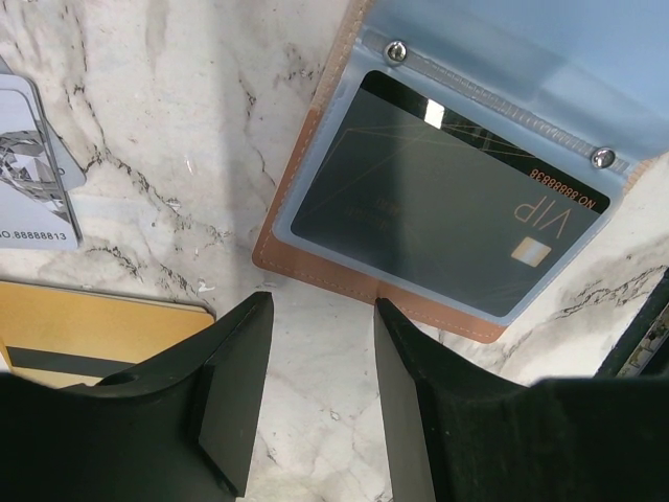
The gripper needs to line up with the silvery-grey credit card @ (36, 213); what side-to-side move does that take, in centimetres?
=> left by 9.5 cm
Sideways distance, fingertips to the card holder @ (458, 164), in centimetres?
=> right by 4.1 cm
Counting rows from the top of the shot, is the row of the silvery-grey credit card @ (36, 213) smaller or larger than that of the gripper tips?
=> smaller
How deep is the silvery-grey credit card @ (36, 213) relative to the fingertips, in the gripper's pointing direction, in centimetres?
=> 1.7 cm
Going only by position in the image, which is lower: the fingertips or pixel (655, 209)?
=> the fingertips
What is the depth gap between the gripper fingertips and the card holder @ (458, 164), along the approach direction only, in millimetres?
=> 14 mm
